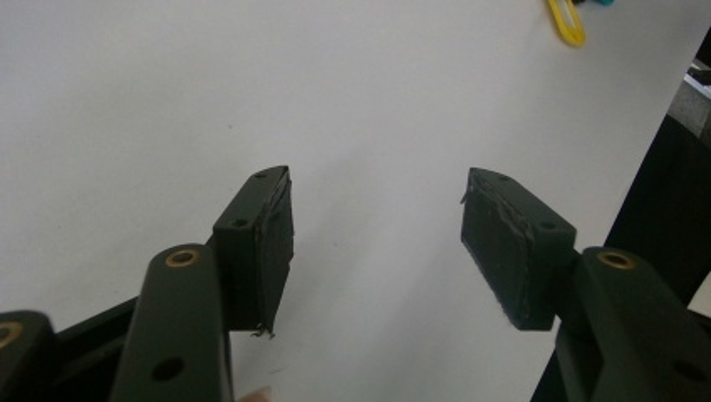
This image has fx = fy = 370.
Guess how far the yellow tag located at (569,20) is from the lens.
225 millimetres from the camera.
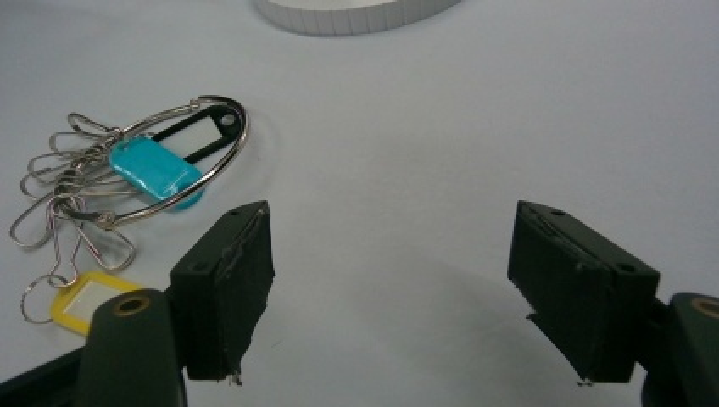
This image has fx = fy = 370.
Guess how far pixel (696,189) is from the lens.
131 millimetres from the camera.
